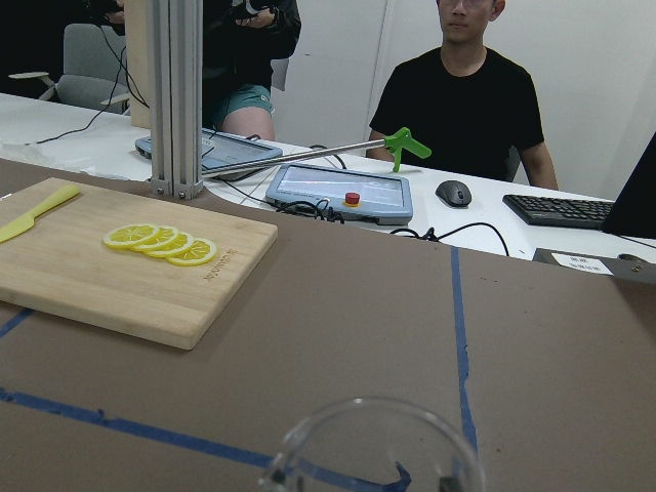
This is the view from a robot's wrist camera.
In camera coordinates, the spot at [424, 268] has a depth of 59 centimeters.
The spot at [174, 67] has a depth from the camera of 59 centimeters.
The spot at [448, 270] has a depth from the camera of 60 centimeters.
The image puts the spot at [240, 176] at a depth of 107 centimeters.
